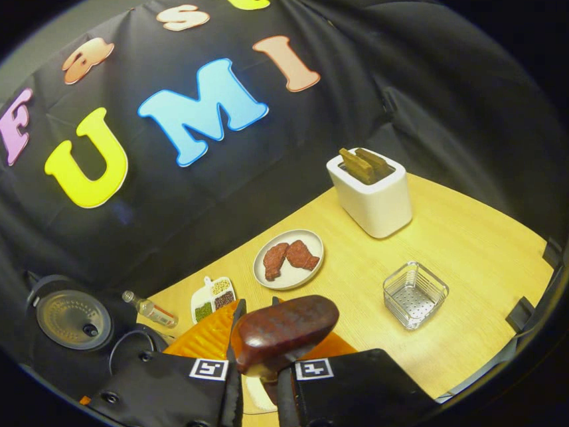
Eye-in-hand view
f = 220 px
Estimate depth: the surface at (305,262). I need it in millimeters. 519 mm
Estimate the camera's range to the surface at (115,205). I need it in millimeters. 546 mm
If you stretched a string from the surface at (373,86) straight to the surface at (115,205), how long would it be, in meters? 1.188 m
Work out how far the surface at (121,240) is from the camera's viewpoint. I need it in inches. 23.1 in
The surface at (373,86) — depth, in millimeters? 745 mm
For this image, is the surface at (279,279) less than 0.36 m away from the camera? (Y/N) N
